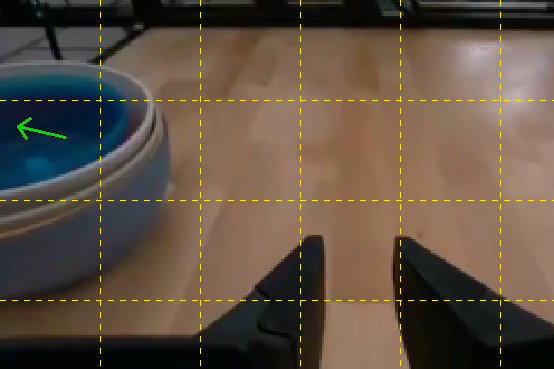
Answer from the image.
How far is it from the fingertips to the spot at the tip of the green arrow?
27.9 centimetres
